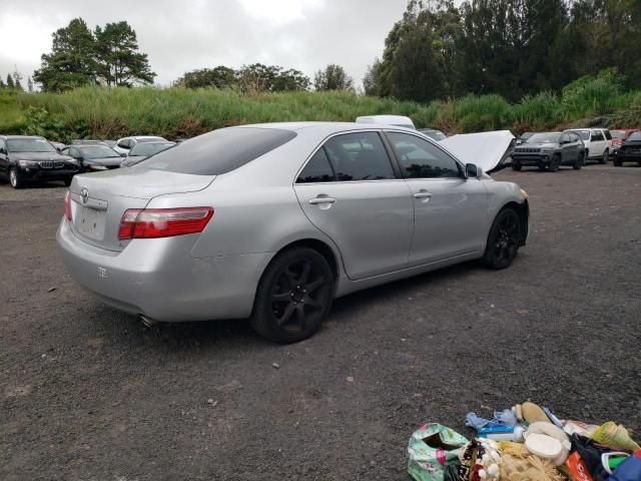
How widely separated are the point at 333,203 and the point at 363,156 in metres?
0.65

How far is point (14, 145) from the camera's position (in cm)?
1570

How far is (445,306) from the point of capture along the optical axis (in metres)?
4.55

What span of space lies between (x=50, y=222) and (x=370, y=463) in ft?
27.6

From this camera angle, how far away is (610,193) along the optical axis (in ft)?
41.5

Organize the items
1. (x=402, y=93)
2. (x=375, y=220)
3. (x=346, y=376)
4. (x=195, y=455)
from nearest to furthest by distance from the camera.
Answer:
1. (x=195, y=455)
2. (x=346, y=376)
3. (x=375, y=220)
4. (x=402, y=93)

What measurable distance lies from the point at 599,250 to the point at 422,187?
3.29 m

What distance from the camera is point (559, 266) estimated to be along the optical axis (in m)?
5.82

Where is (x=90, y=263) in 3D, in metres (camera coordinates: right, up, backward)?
(-1.48, -0.15, -3.45)

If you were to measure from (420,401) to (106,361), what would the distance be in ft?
6.68

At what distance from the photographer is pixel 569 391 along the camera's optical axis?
10.1 feet

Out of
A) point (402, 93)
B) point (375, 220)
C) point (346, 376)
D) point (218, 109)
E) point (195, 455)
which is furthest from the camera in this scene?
point (402, 93)

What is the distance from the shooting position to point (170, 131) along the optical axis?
1074 inches

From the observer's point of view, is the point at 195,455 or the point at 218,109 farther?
the point at 218,109

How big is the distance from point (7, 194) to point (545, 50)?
1695 inches

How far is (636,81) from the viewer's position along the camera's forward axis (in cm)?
3528

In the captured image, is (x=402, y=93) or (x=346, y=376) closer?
(x=346, y=376)

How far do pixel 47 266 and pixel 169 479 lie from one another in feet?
14.4

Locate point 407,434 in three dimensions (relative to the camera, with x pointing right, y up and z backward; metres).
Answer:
(0.44, -0.98, -2.70)

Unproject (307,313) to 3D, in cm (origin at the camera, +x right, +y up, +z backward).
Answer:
(-9, -52, -386)

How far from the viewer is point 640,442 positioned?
261 cm

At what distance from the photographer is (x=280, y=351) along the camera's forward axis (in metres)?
3.65

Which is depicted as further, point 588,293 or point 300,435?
point 588,293
